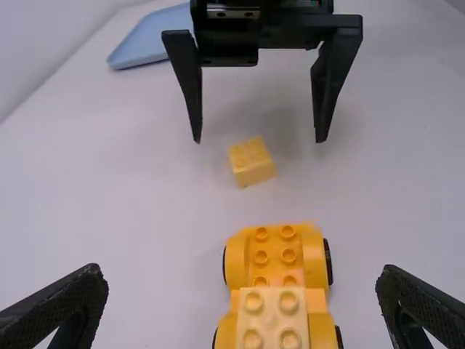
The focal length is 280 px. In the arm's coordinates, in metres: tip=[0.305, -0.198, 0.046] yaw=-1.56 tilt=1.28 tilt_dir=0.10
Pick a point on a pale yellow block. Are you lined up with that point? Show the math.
Pale yellow block: pixel (272, 319)
Where the gripper would land if lowered straight down: (269, 326)
Error right in the image ≈ 0.002 m
Error up in the image ≈ 0.003 m
Image right, in the arm's axes = (cos(yaw), sin(yaw)) = (cos(-1.56), sin(-1.56)) = (0.011, -1.000)
Image up, in the arm's axes = (-sin(yaw), cos(yaw)) = (1.000, 0.011)
Move = error right × image right + error up × image up = 0.002 × (0.011, -1.000) + 0.003 × (1.000, 0.011) = (0.003, -0.002) m
Goal = tip + move = (0.305, -0.198) + (0.003, -0.002) = (0.308, -0.200) m
Distance to move = √(0.003² + (-0.002)²) = 0.004 m
Lined up (within 0.02 m)? 0.004 < 0.02, so yes
